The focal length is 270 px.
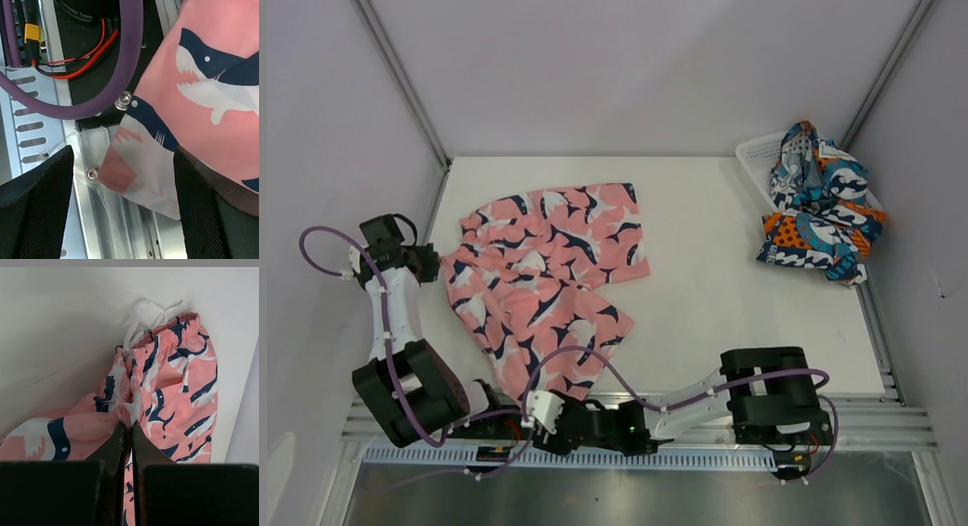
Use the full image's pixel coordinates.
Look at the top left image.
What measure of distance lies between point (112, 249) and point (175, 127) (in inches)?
4.01

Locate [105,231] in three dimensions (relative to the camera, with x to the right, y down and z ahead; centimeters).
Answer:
(-1.9, 7.7, 19.7)

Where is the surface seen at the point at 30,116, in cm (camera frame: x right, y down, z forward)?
(-8.1, -1.1, 21.4)

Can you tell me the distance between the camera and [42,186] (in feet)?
0.34

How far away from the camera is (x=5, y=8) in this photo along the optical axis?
0.23 metres

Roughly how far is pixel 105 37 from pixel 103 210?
13.7 centimetres

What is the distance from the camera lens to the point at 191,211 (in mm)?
123

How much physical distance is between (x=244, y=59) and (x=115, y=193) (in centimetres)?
14.0

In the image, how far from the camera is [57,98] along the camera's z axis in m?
0.21

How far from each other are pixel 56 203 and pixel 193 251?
0.214 feet

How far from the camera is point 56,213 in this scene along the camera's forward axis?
11.9cm

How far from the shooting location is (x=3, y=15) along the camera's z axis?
0.23 metres

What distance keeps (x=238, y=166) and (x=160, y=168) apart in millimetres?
55

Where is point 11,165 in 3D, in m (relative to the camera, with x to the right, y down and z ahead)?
(-0.094, 0.028, 0.205)

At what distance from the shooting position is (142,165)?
0.608 feet

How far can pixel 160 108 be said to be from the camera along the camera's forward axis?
0.19 meters

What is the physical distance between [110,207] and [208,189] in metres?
0.12

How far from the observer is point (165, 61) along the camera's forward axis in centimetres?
19.6
